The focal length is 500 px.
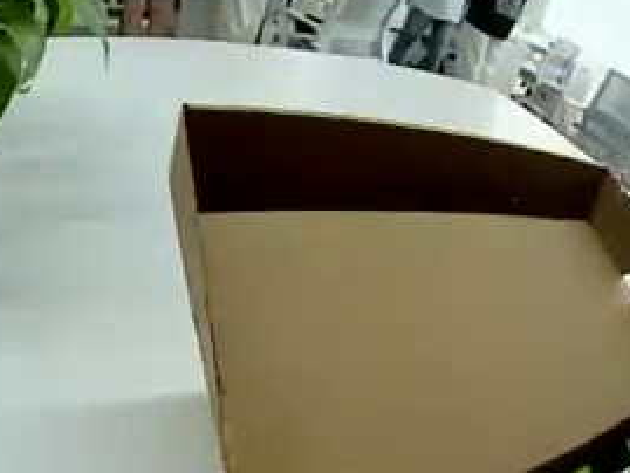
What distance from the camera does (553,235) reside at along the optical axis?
0.288 metres

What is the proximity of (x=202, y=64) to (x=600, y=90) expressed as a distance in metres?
3.205

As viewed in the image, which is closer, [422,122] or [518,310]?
[518,310]

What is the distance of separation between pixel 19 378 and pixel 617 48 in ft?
19.173

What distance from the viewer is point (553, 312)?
0.243 metres

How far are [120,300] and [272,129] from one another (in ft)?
0.585

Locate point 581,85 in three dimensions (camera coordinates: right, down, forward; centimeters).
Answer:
(280.9, -159.8, 445.2)

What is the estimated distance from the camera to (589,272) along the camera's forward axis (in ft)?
0.919

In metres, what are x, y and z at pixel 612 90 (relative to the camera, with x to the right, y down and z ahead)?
(2.119, -1.057, 2.928)

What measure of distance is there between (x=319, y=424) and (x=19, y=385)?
0.600 ft

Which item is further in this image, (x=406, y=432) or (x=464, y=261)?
(x=464, y=261)

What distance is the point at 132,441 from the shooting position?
0.759ft

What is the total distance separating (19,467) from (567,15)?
622.9cm

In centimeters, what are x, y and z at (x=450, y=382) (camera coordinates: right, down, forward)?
(5.7, 5.9, 19.3)

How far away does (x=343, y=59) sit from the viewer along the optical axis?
99.0cm

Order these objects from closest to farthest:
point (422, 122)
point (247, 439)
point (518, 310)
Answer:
1. point (247, 439)
2. point (518, 310)
3. point (422, 122)

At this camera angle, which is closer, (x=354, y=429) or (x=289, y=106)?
(x=354, y=429)

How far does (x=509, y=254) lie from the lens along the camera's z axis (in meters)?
0.258

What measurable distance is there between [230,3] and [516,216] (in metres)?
2.755

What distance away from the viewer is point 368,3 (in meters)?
2.415

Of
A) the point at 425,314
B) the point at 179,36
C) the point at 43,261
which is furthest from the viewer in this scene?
the point at 179,36

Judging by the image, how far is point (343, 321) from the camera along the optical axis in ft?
0.634

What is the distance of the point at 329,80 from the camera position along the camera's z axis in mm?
837
